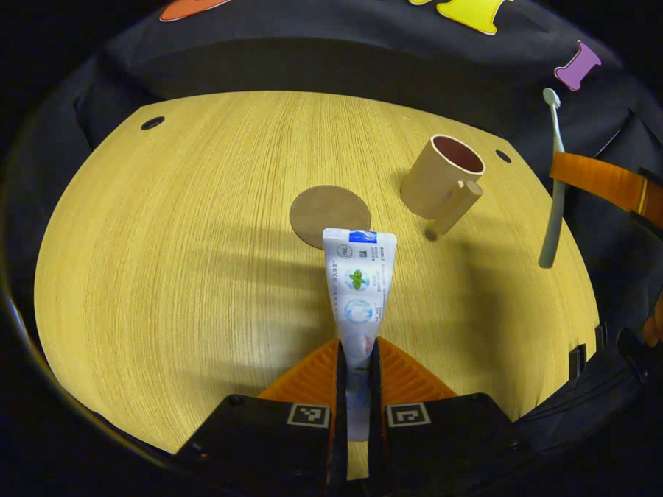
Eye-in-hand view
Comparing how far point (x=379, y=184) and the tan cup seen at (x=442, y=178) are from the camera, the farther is point (x=379, y=184).
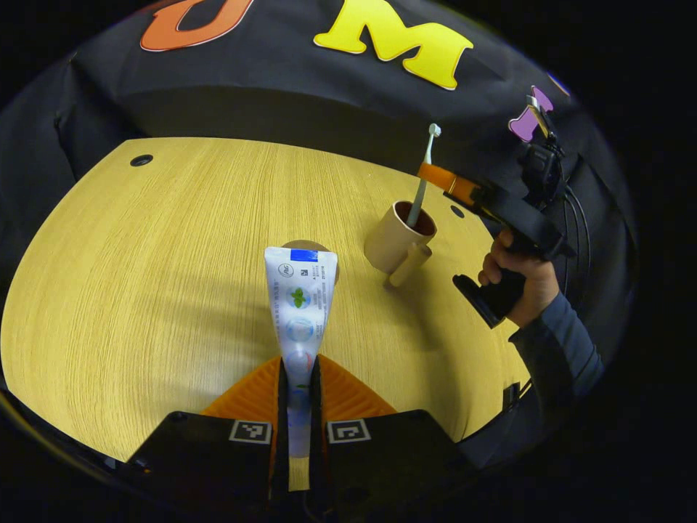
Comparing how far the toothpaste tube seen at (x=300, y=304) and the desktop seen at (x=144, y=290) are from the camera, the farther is the desktop.
